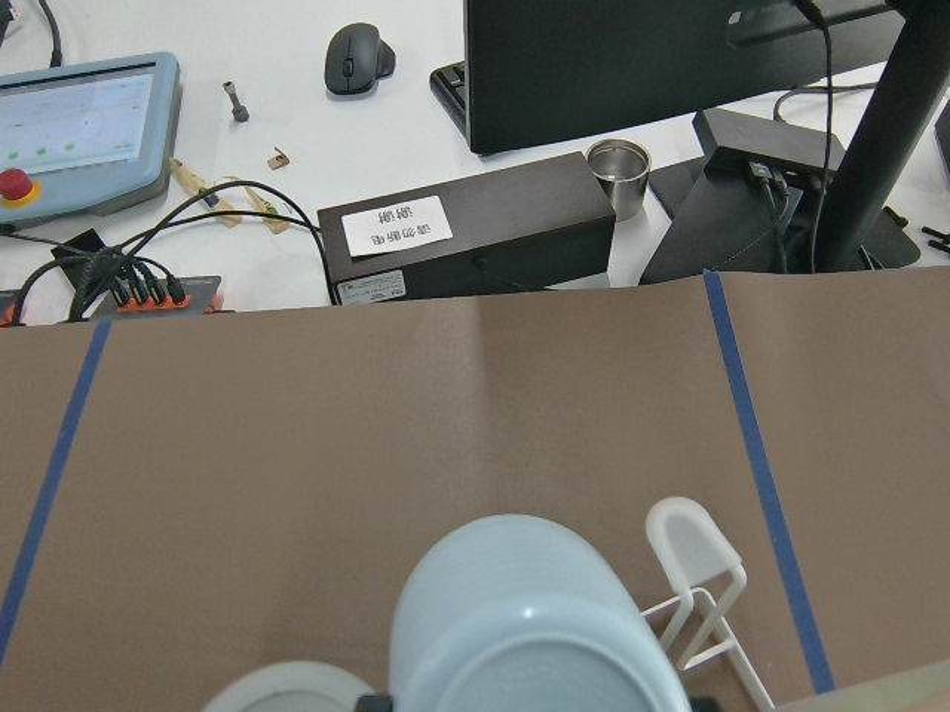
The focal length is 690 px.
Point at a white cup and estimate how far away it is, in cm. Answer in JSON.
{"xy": [515, 619], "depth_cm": 17.8}
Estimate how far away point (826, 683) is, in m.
0.316
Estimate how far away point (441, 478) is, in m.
0.382
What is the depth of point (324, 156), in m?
0.694
